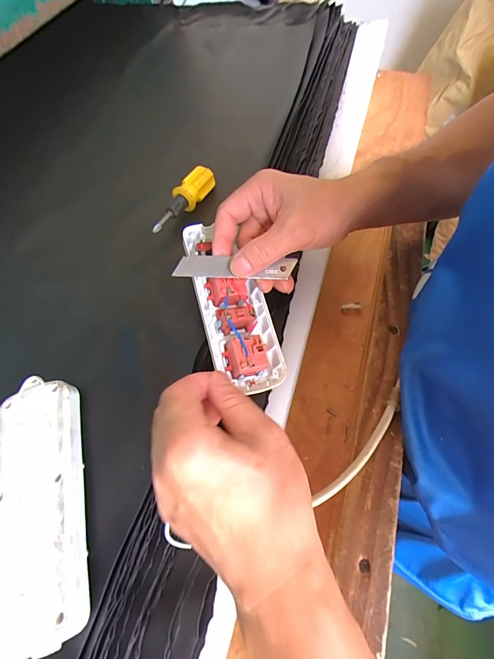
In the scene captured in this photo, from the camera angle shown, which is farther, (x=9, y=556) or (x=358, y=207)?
(x=358, y=207)

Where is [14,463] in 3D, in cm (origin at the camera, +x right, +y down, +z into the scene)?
(-15.5, 8.9, 22.4)

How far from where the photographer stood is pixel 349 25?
58.2cm

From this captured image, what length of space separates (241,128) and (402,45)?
1.755 meters

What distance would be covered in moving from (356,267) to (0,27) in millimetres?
542

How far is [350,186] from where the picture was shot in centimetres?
27.1

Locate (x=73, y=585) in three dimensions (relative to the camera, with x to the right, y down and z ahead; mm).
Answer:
(-97, 143, 188)

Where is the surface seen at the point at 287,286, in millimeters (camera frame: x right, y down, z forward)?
(35, -38, 295)

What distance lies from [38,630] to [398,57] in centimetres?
224.9

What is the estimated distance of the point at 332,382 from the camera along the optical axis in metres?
0.334

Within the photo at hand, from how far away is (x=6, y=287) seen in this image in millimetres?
326

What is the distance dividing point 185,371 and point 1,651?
18.1cm

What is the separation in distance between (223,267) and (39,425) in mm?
179

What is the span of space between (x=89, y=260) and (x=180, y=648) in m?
0.316

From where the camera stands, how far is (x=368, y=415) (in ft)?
0.910

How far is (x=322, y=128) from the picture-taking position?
45.0cm

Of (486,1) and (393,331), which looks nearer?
(393,331)

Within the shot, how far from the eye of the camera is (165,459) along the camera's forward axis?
0.546ft

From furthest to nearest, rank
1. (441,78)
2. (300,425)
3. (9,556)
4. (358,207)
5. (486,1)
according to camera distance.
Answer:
(441,78) > (486,1) > (300,425) > (358,207) > (9,556)

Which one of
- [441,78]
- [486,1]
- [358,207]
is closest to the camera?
[358,207]

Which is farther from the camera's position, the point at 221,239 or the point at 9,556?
the point at 221,239

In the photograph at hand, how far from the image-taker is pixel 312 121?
0.449 meters

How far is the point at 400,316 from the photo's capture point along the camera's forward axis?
321 millimetres
